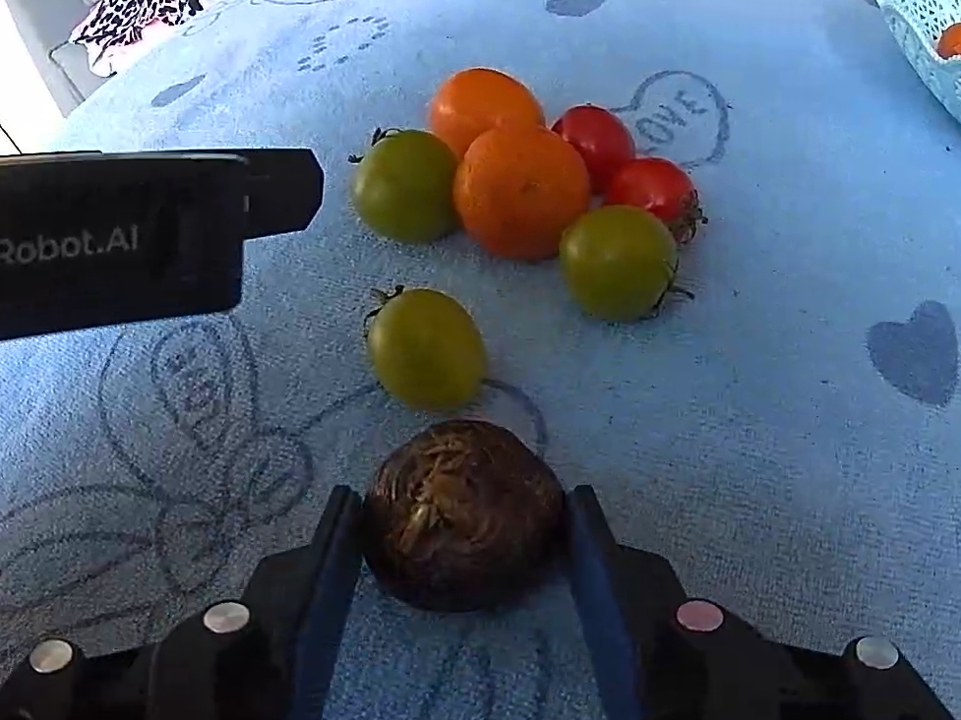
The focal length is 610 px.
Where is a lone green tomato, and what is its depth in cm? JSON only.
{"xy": [428, 348], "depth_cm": 14.0}
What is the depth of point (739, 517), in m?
0.120
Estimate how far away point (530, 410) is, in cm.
14.8
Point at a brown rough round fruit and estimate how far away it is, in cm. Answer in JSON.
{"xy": [465, 530], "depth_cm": 10.8}
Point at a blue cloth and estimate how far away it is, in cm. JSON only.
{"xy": [810, 496], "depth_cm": 11.8}
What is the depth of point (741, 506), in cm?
12.2
